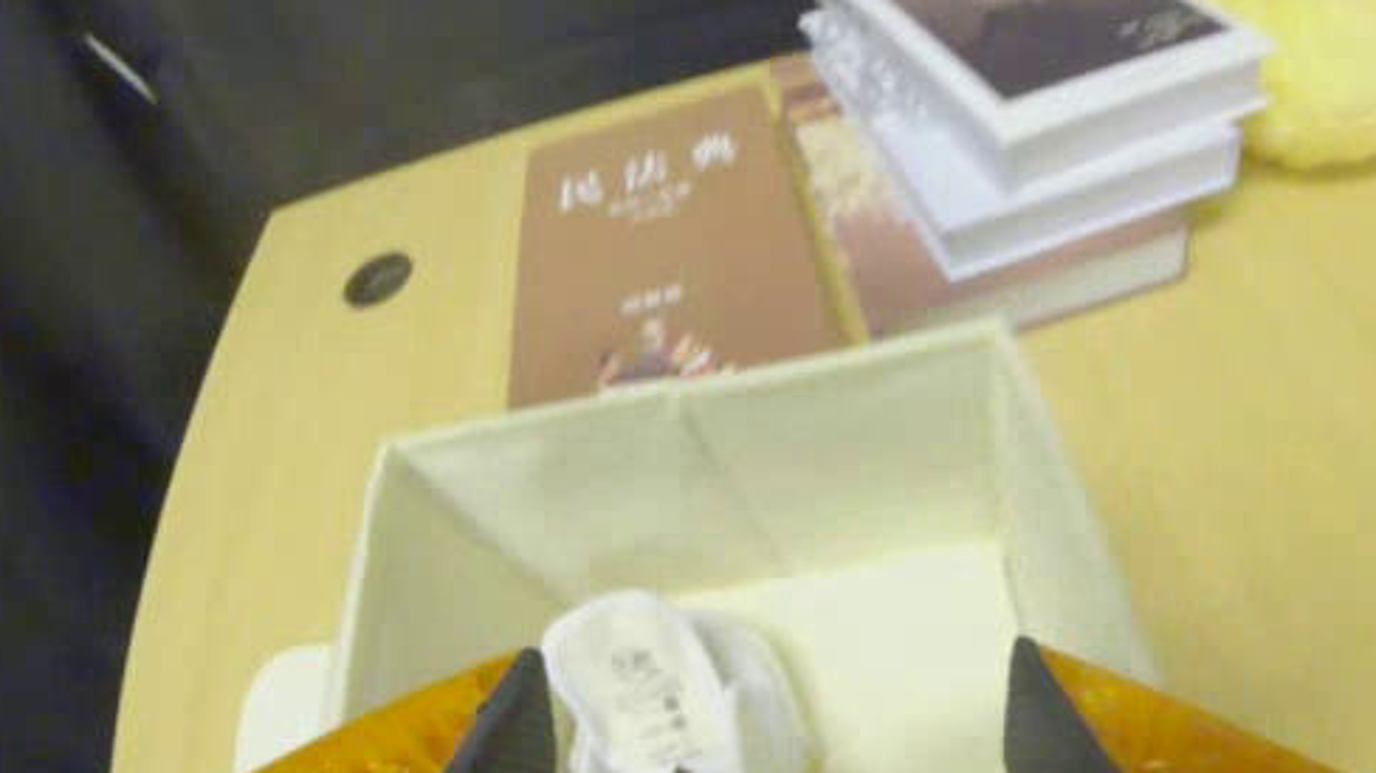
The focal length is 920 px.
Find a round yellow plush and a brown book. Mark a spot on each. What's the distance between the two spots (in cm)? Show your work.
Round yellow plush: at (1352, 77), depth ≈ 42.4 cm
Brown book: at (675, 289), depth ≈ 46.7 cm
Gap across the image ≈ 39.2 cm
Depth gap = 46.7 - 42.4 = 4.3 cm
Straight-line distance = sqrt(gap across the image^2 + depth gap^2) = sqrt(39.2^2 + 4.3^2) = 39.4 cm
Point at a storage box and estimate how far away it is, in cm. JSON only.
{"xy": [838, 492], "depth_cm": 30.5}
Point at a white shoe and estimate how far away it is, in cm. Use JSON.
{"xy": [689, 726], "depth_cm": 24.7}
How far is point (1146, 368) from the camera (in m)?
0.426
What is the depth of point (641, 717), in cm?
25.1
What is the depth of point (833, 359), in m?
0.252
